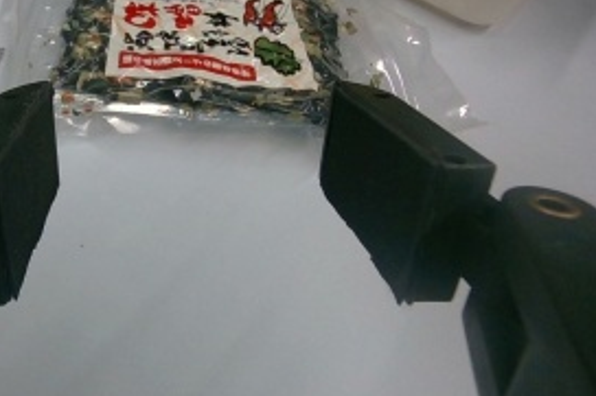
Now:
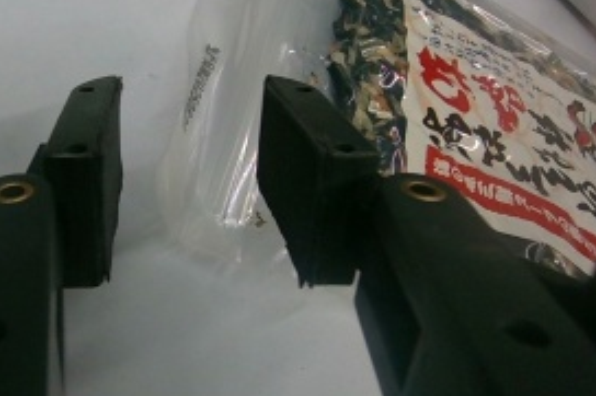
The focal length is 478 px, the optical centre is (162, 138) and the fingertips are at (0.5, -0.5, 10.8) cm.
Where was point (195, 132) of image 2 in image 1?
out of view
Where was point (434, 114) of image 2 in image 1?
[129, 35]
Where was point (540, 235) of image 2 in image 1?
[188, 72]
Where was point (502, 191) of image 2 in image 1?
[166, 59]
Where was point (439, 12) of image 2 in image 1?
out of view
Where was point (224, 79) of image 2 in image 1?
[6, 61]
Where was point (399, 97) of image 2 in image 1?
[108, 33]
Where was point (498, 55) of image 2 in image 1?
out of view
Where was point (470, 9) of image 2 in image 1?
out of view
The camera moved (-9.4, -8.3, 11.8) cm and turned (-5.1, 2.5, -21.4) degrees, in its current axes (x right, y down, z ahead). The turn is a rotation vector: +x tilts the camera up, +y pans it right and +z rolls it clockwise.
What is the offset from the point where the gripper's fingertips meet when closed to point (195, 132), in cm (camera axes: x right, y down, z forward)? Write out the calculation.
In image 1: out of view, so can't triangulate
Depth ≈ 13.7 cm
Right of the camera = (x - centre x) * depth / focal length = (195 - 162) * 13.7 / 478 = 0.9 cm
Down from the camera = (y - centre y) * depth / focal length = (132 - 138) * 13.7 / 478 = -0.2 cm
From the fingertips = (right, down, depth) - fingertips = (0.9, -0.2, 13.7) - (0.5, -0.5, 10.8) = (0.4, 0.3, 2.9) cm
If I closed now, would that point be between the fingertips? no
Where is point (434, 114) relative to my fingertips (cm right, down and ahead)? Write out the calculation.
In image 1: (129, 35)
Lens distortion: small
Without the rotation = (129, 35) rotated by (5.1, -2.5, 21.4) degrees = (156, -19)
Shift in x = 156 - 434 = -278 px
Pixels from centre = 156 - 162 = -6 px
Depth = (focal length * move right - pixels from centre * move ahead) / shift = (478 * (-9.4) - (-6) * 11.8) / (-278) = (-4493.2 - (-70.8)) / (-278) = -4422.4 / (-278) = 15.9 cm
Right of the camera ≈ 9.2 cm
Down from the camera ≈ -0.8 cm
From the fingertips = (right, down, depth) - fingertips = (9.2, -0.8, 15.9) - (0.5, -0.5, 10.8) = (8.7, -0.3, 5.1) cm
If I closed now, would that point be between the fingertips? no
